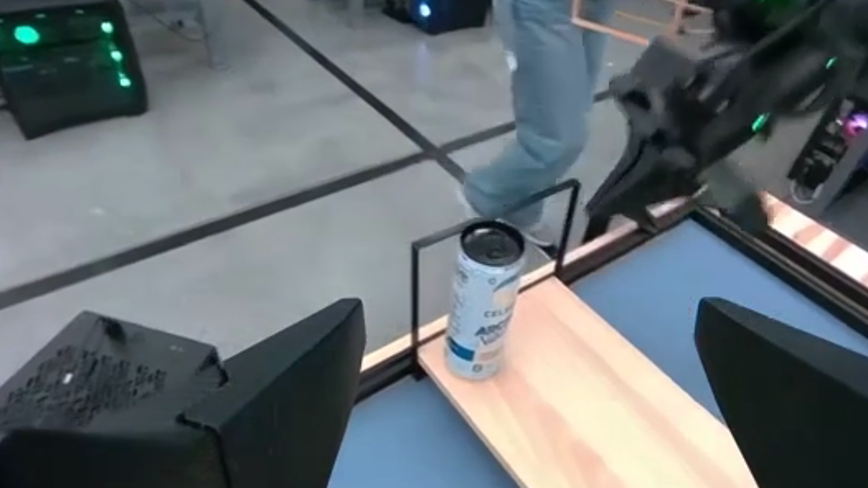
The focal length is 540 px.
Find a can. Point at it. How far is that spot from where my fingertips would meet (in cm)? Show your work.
Where the fingertips would meet: at (530, 323), depth ≈ 11.0 cm
Can: at (485, 299), depth ≈ 43.9 cm
Forward = object depth - fingertip depth = 43.9 - 11.0 = 32.9 cm
Right of the fingertips ≈ -0.6 cm
Down from the fingertips ≈ 3.8 cm
Total distance = sqrt(forward^2 + right^2 + down^2) = sqrt(32.9^2 + (-0.6)^2 + 3.8^2) = 33.1 cm
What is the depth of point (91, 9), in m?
1.991
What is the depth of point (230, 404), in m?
0.063
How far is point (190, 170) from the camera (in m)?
1.963
